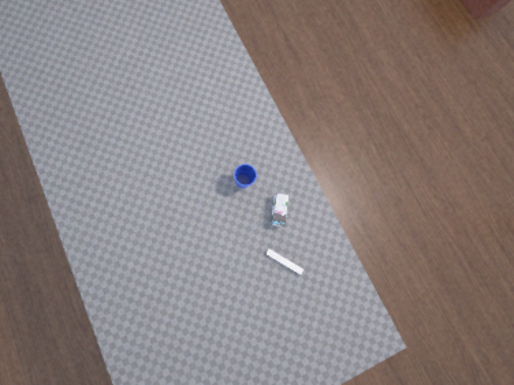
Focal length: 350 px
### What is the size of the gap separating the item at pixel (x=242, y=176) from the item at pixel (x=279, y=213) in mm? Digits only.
63

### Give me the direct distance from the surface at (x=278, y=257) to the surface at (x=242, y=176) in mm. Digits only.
212

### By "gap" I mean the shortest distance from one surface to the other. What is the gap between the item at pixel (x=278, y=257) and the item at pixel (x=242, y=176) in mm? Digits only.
154

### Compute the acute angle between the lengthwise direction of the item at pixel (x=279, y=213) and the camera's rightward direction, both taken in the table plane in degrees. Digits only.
81

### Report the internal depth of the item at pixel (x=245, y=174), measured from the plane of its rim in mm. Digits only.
77

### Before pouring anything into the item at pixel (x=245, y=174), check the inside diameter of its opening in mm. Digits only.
47

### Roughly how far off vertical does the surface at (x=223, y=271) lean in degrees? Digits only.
90

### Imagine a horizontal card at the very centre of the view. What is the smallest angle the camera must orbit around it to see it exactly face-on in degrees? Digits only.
11

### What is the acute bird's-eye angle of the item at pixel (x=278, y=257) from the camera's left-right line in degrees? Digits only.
30

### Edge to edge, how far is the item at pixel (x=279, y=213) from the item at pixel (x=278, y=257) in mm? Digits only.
57

